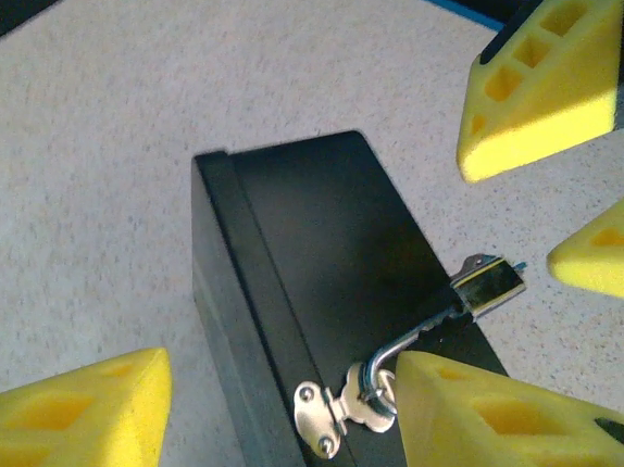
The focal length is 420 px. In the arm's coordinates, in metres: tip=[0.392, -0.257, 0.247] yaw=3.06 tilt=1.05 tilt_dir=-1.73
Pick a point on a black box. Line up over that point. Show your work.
Black box: at (315, 264)
Spot straight below the gripper: (241, 442)
Error right in the image ~ 0.021 m
Error up in the image ~ 0.054 m
Image right, in the arm's axes = (cos(yaw), sin(yaw)) = (cos(3.06), sin(3.06)) = (-0.997, 0.082)
Image up, in the arm's axes = (-sin(yaw), cos(yaw)) = (-0.082, -0.997)
Move = error right * image right + error up * image up = 0.021 * (-0.997, 0.082) + 0.054 * (-0.082, -0.997) = (-0.025, -0.052) m
New position = tip + move = (0.392, -0.257) + (-0.025, -0.052) = (0.367, -0.309) m
Distance to move = sqrt((-0.025)**2 + (-0.052)**2) = 0.058 m
Lined up before moving (within 0.02 m)? 0.058 >= 0.02, so no
